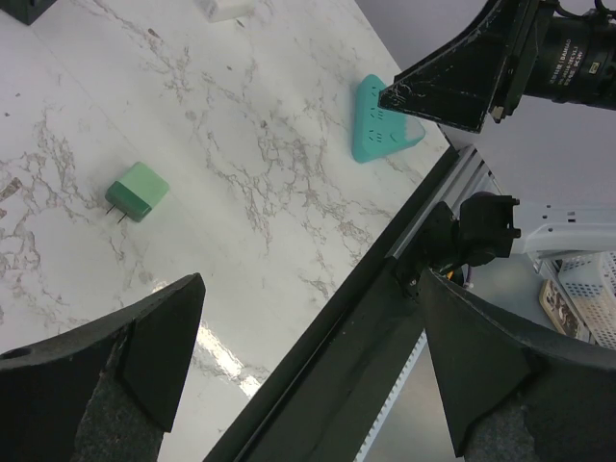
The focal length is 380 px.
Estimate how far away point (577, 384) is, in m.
0.056
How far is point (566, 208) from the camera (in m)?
0.479
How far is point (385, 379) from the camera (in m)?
0.501
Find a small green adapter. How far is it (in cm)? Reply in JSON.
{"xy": [140, 190], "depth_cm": 35.8}
